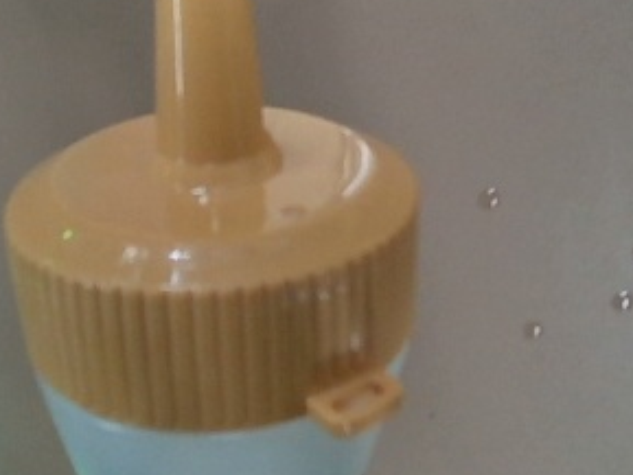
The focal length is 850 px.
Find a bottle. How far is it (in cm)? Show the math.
Pixel: (213, 252)
Endpoints: (12, 272), (415, 272)
Apparent size = 415 − 12 = 403 px
True size ≈ 4.7 cm
Depth = focal length × true size / apparent size = 850 × 4.7 / 403 = 9.9 cm
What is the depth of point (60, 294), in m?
0.092
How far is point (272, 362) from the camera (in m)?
0.094
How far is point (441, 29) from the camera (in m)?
0.323
